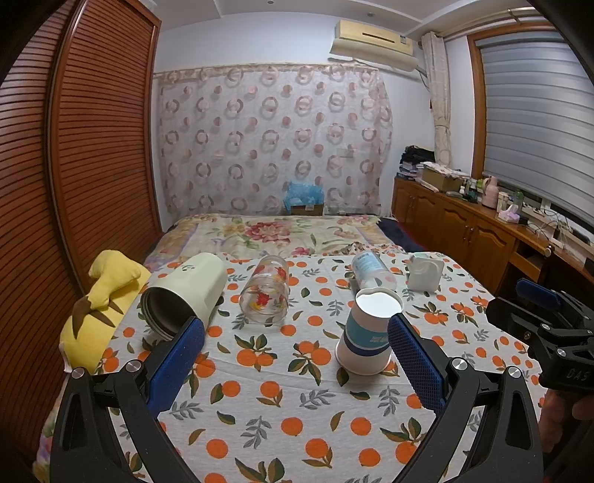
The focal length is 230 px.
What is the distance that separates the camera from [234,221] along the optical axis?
4.705 feet

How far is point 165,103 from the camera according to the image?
159.9cm

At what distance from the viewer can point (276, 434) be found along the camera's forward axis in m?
0.167

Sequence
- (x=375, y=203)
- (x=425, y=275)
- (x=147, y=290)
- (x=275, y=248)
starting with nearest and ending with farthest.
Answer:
(x=147, y=290)
(x=425, y=275)
(x=275, y=248)
(x=375, y=203)

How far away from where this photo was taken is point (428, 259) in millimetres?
356

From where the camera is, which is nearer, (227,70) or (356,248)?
(356,248)

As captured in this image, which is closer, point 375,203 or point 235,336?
point 235,336

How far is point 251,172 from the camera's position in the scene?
2066 mm

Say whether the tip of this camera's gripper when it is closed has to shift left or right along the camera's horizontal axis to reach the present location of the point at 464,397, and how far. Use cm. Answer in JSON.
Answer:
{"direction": "right", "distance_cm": 5.3}

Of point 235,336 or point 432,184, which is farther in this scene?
point 432,184

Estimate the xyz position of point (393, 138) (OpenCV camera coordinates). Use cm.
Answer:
(101.4, -119.9, 201.5)

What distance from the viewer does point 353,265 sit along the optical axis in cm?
38.8

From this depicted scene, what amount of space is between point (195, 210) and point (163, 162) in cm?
61.3

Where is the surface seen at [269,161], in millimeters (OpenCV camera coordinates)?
(-255, -869, 2042)

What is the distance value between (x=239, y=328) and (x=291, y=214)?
1.803m

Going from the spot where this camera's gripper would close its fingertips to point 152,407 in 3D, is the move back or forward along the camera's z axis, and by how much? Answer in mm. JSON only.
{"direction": "back", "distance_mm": 79}

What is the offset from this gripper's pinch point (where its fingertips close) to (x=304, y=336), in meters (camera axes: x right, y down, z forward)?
(0.011, 0.075, 0.158)

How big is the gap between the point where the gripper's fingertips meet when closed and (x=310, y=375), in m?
0.147

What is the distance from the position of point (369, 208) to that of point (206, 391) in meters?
2.323

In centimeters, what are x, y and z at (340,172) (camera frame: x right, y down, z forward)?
(43.2, -79.8, 213.5)

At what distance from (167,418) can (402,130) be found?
8.686ft

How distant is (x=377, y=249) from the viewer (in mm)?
1151

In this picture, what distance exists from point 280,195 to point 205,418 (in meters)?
2.158

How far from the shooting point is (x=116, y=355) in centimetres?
21.6

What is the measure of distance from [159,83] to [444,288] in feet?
8.660

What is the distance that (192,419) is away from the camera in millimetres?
168

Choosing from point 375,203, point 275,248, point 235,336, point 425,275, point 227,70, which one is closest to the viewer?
point 235,336
